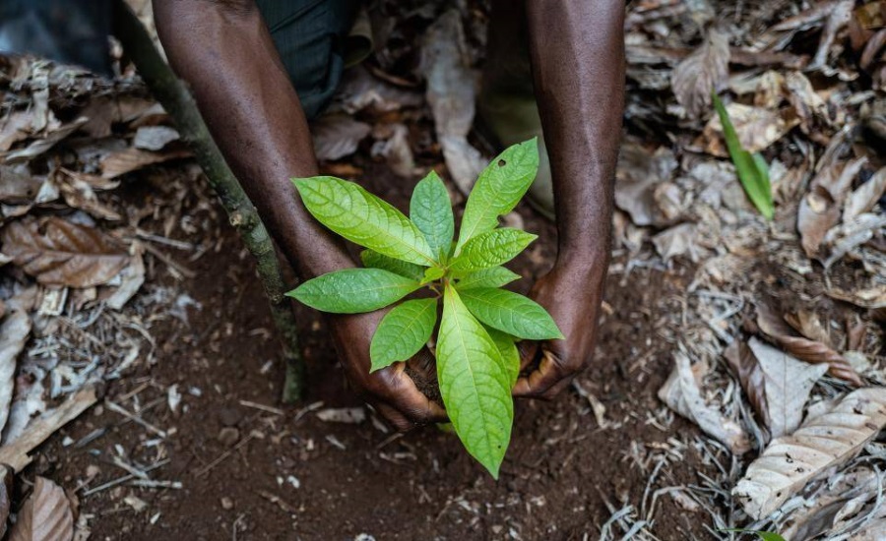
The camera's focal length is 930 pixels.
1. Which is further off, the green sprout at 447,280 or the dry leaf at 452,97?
The dry leaf
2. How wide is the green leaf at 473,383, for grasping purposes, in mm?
58 mm
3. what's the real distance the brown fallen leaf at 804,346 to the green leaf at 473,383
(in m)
0.443 m
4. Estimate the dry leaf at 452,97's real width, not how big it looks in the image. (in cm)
6.3 cm
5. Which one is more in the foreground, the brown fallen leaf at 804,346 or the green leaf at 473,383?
The green leaf
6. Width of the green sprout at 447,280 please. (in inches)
10.4 in
